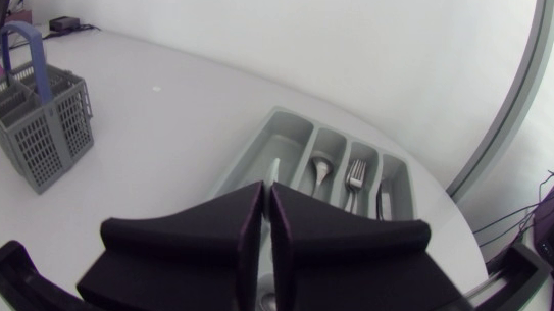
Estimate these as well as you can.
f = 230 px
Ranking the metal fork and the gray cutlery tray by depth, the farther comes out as the gray cutlery tray.
